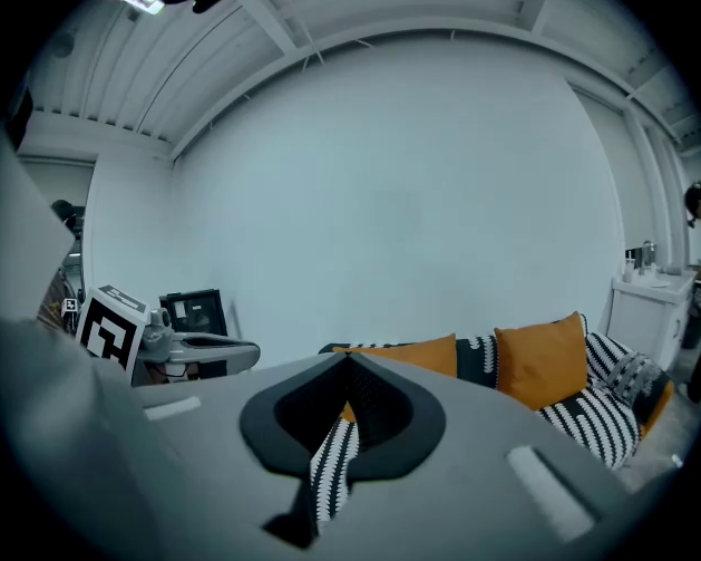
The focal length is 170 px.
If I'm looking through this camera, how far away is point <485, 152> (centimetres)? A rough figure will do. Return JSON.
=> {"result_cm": 55}
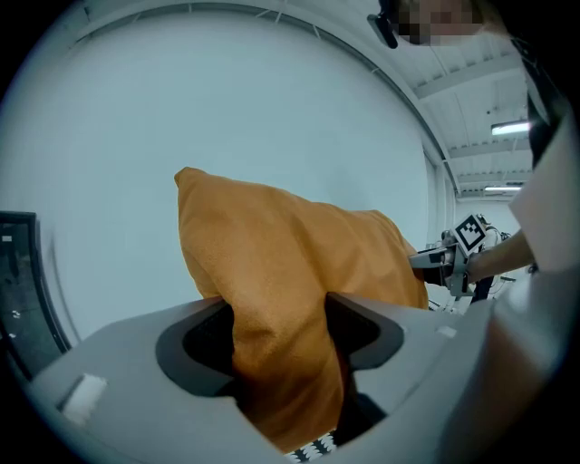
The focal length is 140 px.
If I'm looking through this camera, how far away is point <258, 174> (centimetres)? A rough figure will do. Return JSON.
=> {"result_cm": 46}
